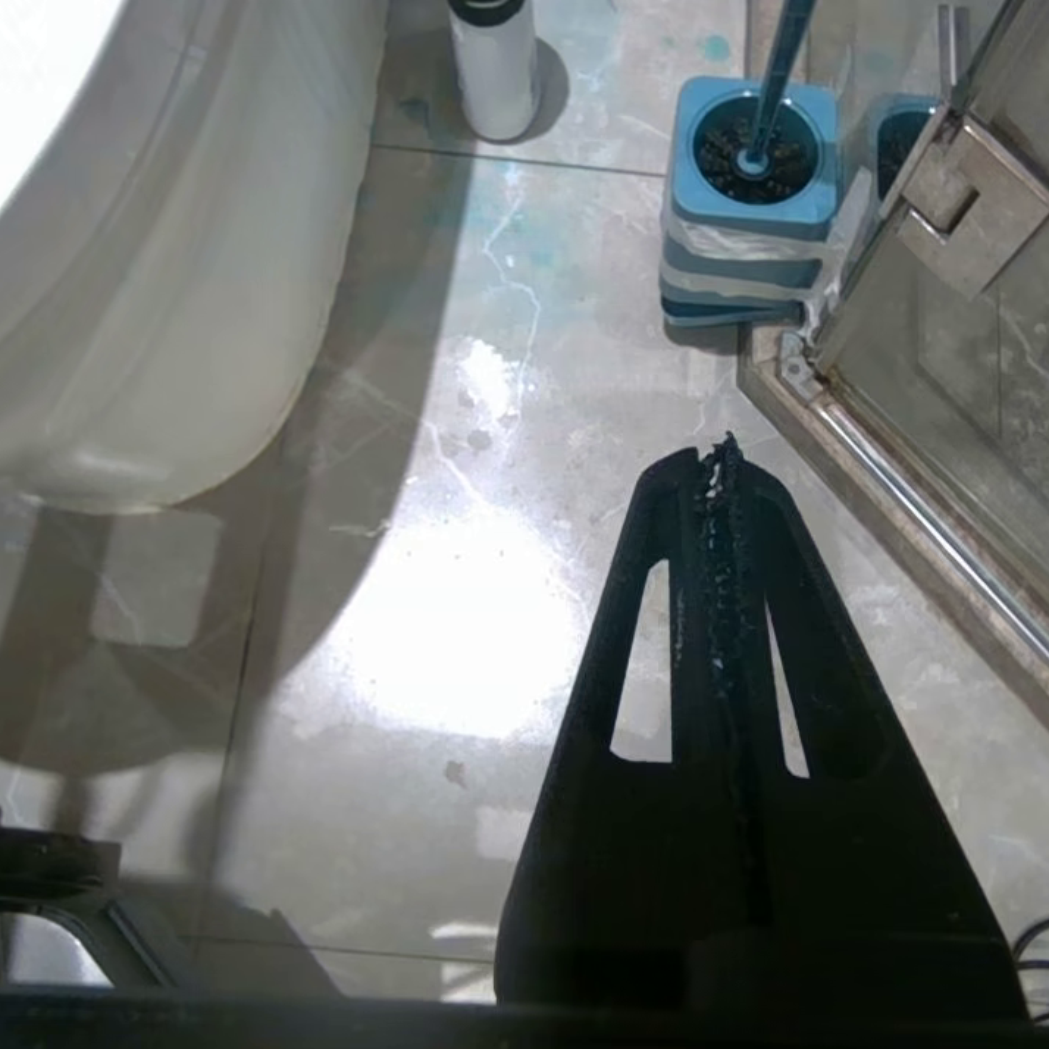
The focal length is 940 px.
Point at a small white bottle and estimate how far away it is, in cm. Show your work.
Pixel: (497, 46)
Edge pixels: (457, 72), (535, 64)
Size in pixels = √((535 − 457)² + (72 − 64)²) = 78 px
Real size ≈ 5.8 cm
Distance from the camera = focal length × real size / size in pixels = 940 × 5.8 / 78 = 69.9 cm
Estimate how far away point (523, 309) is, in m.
0.738
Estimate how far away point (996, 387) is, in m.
0.531
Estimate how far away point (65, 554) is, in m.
0.667
